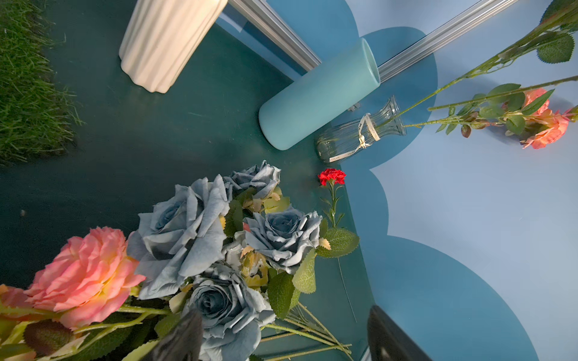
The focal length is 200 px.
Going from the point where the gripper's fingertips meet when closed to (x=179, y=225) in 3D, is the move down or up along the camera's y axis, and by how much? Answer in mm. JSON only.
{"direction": "up", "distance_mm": 30}

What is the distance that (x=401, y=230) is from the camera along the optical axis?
61.3 cm

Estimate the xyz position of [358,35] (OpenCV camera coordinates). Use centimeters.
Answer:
(18.2, -36.7, 49.6)

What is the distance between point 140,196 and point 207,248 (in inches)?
5.06

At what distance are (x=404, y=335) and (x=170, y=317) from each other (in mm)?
168

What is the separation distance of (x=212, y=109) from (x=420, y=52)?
59.9 cm

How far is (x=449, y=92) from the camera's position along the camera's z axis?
0.546m

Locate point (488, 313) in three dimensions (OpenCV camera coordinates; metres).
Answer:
(0.508, 0.274, 0.501)

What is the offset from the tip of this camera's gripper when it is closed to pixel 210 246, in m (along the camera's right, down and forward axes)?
(-0.053, -0.016, 0.050)

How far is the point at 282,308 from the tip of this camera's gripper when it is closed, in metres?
0.099

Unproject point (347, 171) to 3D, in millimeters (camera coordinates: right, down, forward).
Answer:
(219, -77, 706)

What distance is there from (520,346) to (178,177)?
0.801 metres

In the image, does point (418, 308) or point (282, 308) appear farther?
point (418, 308)

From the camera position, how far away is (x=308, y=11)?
1.335 ft

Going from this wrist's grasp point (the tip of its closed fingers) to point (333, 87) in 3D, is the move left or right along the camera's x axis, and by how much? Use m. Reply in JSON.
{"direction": "right", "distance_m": 0.074}

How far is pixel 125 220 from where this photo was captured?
0.202 m

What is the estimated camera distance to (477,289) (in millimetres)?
512

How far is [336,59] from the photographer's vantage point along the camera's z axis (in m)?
0.302

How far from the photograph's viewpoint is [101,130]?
204 mm

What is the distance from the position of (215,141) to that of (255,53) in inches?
9.80

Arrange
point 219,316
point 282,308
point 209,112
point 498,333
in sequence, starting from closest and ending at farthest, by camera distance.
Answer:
point 219,316
point 282,308
point 209,112
point 498,333

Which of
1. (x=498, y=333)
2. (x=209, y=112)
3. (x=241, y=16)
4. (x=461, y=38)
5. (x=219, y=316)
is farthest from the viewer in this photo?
(x=461, y=38)

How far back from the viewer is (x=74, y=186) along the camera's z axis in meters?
0.180

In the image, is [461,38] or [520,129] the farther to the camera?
[461,38]

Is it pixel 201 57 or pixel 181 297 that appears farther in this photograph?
pixel 201 57

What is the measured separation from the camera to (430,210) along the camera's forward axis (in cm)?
57.1

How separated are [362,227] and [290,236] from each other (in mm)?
562
